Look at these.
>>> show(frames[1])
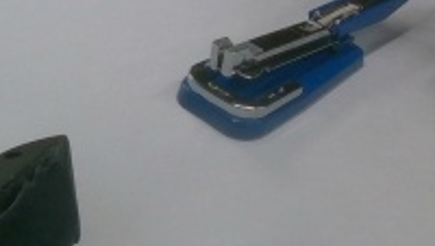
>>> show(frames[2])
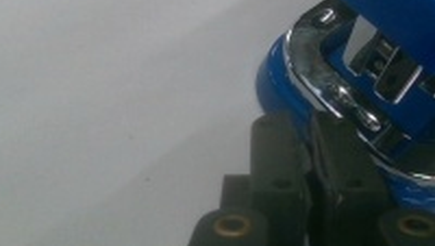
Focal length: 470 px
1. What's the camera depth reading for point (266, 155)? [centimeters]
8.3cm.
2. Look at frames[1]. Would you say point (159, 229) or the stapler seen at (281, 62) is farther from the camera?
The stapler seen at (281, 62).
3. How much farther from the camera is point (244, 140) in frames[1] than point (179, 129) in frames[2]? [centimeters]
12.4cm.
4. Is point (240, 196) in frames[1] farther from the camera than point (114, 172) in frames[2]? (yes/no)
Yes.
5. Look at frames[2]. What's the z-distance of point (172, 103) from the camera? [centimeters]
12.4cm.
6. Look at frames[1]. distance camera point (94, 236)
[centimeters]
18.9cm.
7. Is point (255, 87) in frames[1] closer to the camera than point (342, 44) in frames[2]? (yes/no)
No.
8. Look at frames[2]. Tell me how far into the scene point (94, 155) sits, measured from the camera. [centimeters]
11.7cm.
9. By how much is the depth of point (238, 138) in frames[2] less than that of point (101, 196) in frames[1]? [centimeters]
8.6cm.
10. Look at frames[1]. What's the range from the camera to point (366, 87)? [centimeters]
29.9cm.
